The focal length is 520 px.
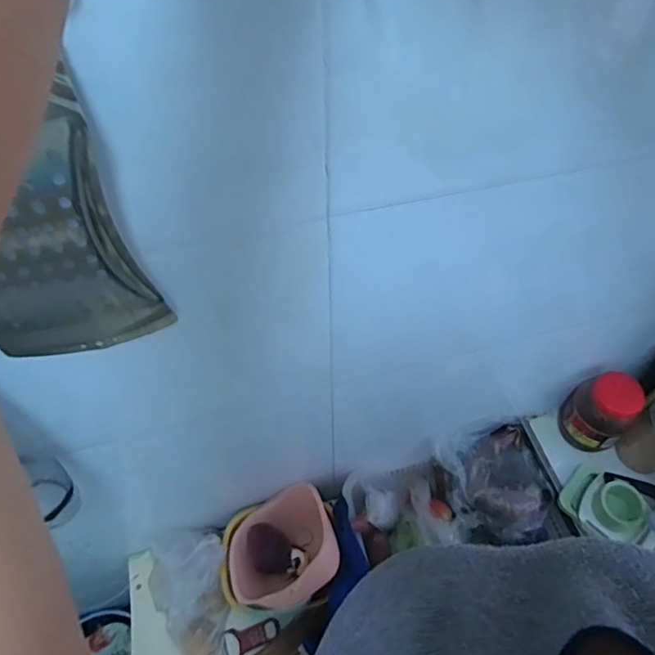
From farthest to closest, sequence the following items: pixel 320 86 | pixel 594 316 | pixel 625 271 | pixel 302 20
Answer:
pixel 594 316 > pixel 625 271 > pixel 320 86 > pixel 302 20

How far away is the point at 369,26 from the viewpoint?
0.324 meters

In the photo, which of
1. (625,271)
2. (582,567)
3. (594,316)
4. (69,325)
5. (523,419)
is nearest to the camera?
(582,567)

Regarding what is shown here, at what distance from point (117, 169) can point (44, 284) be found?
0.101m

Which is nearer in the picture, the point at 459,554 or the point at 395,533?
the point at 459,554

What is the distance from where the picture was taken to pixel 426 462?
0.949 meters

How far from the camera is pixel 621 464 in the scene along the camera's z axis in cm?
91.8

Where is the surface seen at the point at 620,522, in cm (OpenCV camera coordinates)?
(46.8, 31.2, 81.5)

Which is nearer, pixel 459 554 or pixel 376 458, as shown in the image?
pixel 459 554

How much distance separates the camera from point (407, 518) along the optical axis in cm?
87.5

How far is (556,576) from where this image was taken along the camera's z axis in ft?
0.864

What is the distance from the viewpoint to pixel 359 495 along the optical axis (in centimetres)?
90.2

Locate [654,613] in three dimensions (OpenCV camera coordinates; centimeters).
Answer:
(14.6, 12.8, 22.8)

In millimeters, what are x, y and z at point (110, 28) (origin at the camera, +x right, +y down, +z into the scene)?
(-119, -165, 288)

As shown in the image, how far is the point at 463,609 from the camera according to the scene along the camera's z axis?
0.243 meters

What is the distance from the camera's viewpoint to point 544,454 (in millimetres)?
943

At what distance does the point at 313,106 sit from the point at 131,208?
0.153m

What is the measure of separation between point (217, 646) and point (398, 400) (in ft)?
1.654

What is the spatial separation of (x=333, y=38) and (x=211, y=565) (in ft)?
2.448

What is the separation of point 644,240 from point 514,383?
0.354 m

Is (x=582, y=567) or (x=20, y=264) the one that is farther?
(x=20, y=264)

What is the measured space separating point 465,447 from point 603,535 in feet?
0.821

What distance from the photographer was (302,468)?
3.007ft
